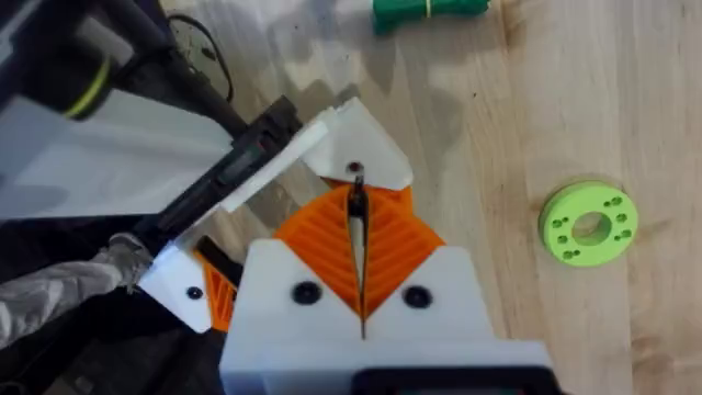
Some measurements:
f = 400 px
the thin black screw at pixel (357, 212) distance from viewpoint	7.2 in
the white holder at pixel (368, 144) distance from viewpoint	8.3 in
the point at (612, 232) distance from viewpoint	15.5 in
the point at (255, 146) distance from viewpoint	7.7 in
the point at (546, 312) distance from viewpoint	18.0 in
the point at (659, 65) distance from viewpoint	14.0 in
